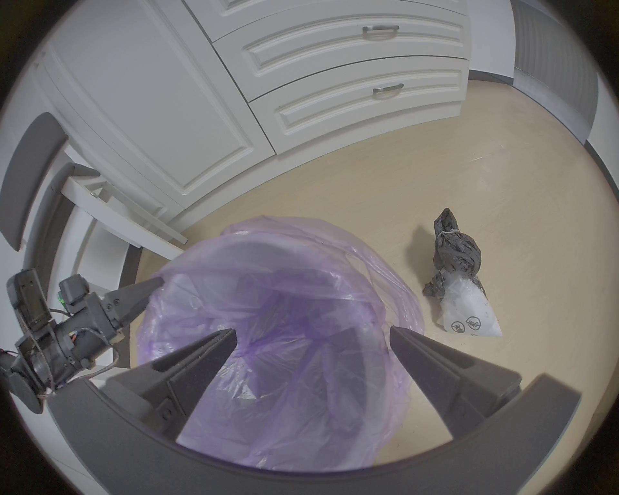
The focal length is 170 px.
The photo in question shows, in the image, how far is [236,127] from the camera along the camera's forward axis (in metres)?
0.377

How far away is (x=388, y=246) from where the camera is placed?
1.112 ft

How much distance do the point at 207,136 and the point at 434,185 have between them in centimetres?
62.9

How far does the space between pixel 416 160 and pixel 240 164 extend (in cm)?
54.3

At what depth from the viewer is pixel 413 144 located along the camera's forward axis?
17.32 inches

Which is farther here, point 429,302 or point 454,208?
point 454,208

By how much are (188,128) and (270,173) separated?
0.300 metres

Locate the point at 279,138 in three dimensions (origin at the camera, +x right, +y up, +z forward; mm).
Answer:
(-88, 325, 440)

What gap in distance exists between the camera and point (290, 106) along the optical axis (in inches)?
14.50

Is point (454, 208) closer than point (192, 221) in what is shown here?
Yes

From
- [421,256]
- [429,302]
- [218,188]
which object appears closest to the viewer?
[429,302]

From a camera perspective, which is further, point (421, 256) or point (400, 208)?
point (400, 208)

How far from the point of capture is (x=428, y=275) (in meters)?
0.285

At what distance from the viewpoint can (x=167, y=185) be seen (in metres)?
0.435

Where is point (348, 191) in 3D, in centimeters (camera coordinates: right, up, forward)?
(10.6, 15.2, 43.8)

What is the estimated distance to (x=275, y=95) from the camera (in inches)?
13.11

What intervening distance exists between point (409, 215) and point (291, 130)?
0.401 meters

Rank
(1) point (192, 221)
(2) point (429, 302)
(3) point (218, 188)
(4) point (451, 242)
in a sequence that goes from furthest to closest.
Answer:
(1) point (192, 221), (3) point (218, 188), (2) point (429, 302), (4) point (451, 242)

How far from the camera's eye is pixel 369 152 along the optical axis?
0.482 m

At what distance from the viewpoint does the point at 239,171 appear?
50.0 cm

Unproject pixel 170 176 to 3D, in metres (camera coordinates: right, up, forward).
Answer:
(-0.448, 0.229, 0.416)

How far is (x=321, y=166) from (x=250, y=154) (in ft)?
0.764

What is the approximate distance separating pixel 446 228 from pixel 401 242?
0.102m
